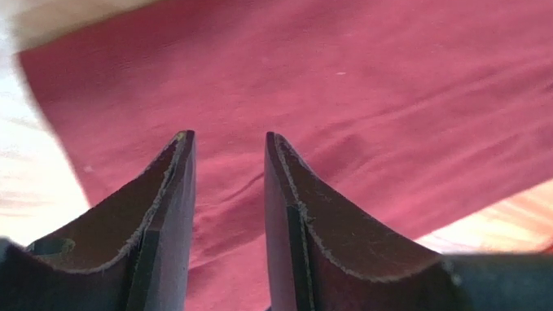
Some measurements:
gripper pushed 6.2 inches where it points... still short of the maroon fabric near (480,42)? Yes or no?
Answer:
no
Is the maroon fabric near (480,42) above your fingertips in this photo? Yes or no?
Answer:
yes
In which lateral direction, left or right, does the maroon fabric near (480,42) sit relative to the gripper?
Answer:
right
